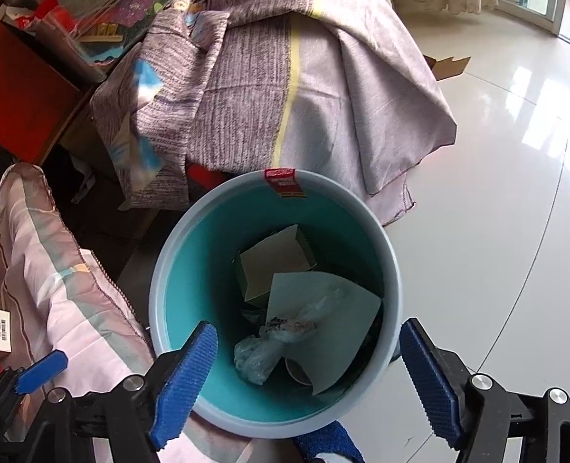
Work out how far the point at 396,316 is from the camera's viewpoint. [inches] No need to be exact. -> approx. 7 inches
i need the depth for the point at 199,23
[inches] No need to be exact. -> approx. 11 inches
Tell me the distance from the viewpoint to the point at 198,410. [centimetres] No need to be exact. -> approx. 21 centimetres
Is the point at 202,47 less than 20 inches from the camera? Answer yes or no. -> yes
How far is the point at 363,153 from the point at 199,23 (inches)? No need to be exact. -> approx. 12 inches
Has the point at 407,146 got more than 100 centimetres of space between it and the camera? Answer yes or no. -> no
